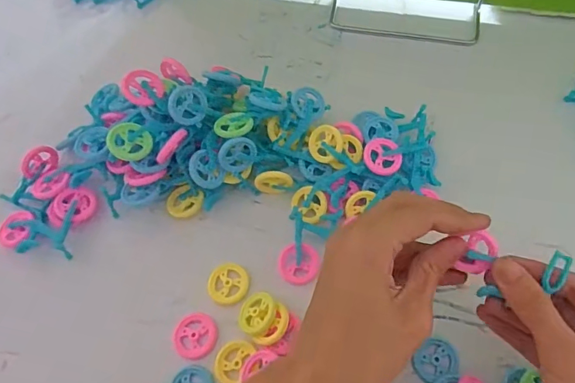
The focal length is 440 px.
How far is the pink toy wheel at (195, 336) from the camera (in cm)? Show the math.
Edges: (195, 312), (195, 360)
Real size ~ 3.3 cm
Size in pixels = 360 - 312 = 48 px
Distance = focal length * real size / size in pixels = 440 * 3.3 / 48 = 30.2 cm
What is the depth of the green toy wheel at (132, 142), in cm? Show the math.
Edges: (105, 142), (153, 142)
Real size ~ 3.4 cm
Size in pixels = 153 - 105 = 48 px
Distance = focal length * real size / size in pixels = 440 * 3.4 / 48 = 31.2 cm
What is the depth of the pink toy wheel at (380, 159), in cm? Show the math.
Edges: (362, 157), (402, 157)
Real size ~ 3.1 cm
Size in pixels = 402 - 362 = 40 px
Distance = focal length * real size / size in pixels = 440 * 3.1 / 40 = 34.1 cm
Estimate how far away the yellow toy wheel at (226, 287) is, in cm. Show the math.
Edges: (207, 284), (250, 284)
Real size ~ 3.1 cm
Size in pixels = 250 - 207 = 43 px
Distance = focal length * real size / size in pixels = 440 * 3.1 / 43 = 31.7 cm
